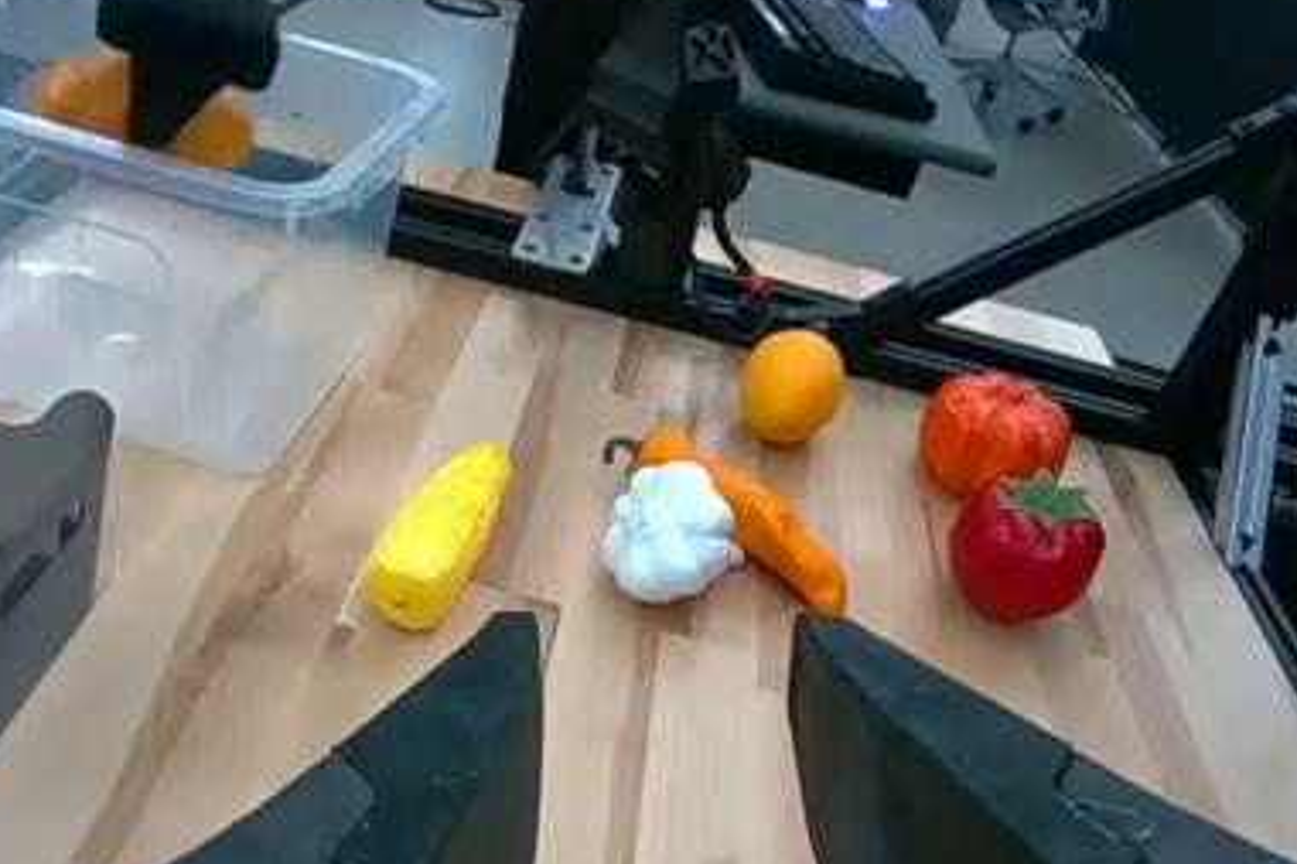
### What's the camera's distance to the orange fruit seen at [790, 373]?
60 centimetres.

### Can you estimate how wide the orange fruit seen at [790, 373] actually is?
Approximately 5 centimetres.

